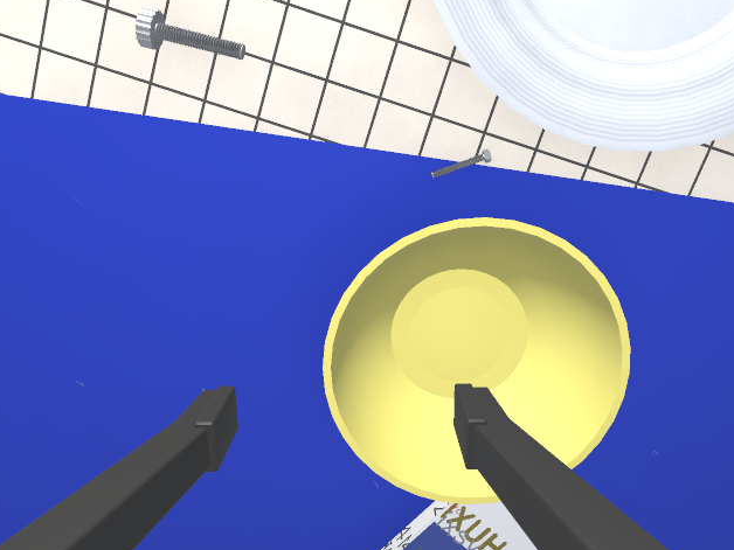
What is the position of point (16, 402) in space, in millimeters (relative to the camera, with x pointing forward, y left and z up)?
(246, 163, -59)

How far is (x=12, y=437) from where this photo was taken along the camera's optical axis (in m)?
0.25

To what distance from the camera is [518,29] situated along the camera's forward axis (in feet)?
0.65

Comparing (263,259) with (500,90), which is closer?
(500,90)

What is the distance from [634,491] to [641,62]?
193 mm

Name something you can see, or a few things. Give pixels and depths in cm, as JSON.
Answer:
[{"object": "bowl", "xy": [477, 332], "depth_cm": 23.2}, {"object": "bolt", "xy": [464, 164], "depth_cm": 21.6}]

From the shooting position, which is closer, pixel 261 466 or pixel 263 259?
pixel 263 259

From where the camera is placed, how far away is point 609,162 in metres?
0.22

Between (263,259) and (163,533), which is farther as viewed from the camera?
(163,533)

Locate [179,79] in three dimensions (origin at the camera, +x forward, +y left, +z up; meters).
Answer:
(0.214, 0.076, 0.079)

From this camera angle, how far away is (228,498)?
0.839ft

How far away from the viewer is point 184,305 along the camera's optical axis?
23.4 centimetres

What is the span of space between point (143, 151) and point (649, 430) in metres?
0.26

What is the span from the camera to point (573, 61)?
0.665 feet

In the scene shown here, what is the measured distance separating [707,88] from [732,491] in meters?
0.19

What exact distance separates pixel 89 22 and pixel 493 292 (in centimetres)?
19.7

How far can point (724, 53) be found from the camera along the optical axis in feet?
0.66

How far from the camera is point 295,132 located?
0.715 feet
